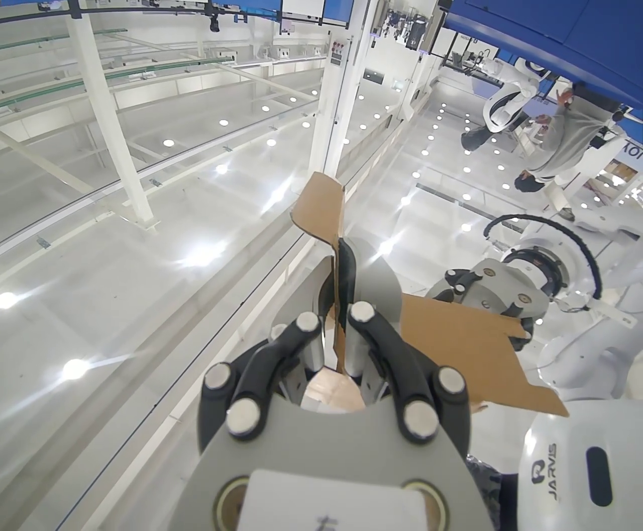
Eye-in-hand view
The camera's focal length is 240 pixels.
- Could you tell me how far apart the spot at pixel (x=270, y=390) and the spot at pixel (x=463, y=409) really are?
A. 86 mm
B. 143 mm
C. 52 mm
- C.
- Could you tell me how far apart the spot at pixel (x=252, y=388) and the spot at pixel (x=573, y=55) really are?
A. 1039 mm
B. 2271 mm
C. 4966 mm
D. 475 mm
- A.
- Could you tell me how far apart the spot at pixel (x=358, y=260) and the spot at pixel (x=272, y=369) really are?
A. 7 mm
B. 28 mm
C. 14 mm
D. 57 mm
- D.
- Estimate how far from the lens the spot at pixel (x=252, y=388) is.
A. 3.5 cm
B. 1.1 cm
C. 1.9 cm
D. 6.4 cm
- D.
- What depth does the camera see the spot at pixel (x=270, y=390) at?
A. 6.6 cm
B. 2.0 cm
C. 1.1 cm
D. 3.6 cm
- A.
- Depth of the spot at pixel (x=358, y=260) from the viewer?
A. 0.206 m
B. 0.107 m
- B.
